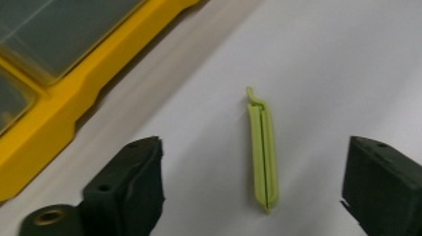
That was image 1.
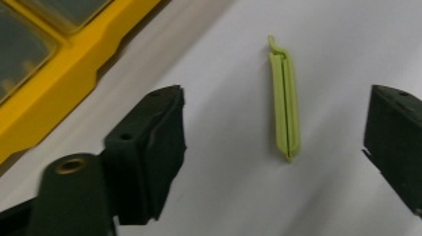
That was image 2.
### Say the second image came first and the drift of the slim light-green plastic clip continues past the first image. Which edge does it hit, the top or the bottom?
the bottom

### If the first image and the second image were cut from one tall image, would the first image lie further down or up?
up

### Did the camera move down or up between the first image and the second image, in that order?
down

